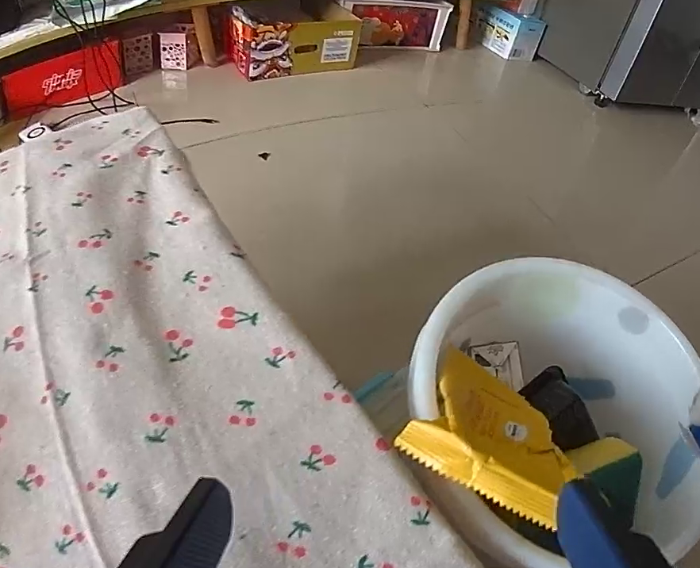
Prompt: How far from the camera would you say the spot at <583, 182> is?
Response: Its depth is about 37.7 inches.

Prompt: Is the distance from the camera to the spot at <358, 516> greater than the distance to the spot at <631, 493>? True or false?
Response: False.

Prompt: So how far away from us is the spot at <142, 86> in this picture?
Response: Close to 39.0 inches.

Prompt: how far between the spot at <98, 282> and the spot at <610, 459>
Response: Just about 11.2 inches.

Prompt: Estimate the real-world distance between the spot at <358, 516> and the spot at <631, 493>.
Response: Around 7.0 inches, point to point.

